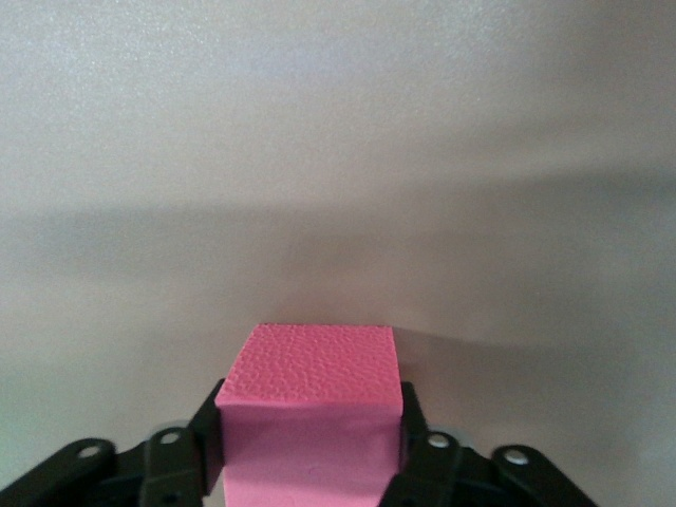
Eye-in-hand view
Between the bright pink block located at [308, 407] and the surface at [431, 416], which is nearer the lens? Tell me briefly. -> It looks like the bright pink block located at [308, 407] is nearer.
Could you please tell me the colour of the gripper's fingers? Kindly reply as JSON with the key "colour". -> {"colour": "black"}
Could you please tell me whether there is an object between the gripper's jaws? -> Yes, there is an object between the jaws.
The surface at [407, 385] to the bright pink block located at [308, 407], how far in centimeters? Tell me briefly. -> 4.2 cm
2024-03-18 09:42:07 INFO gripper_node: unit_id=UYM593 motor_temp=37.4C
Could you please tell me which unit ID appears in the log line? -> The unit ID is UYM593.
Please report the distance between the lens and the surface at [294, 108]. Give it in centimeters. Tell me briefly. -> It's roughly 15.1 cm from the lens.
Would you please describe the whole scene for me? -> A robot gripper reaches in from the bottom of the view, with a pink block with a textured top between its two jaws. Behind it is a plain, greyish, slightly shiny surface with soft shadows and reflections. Nothing else stands out in the scene.
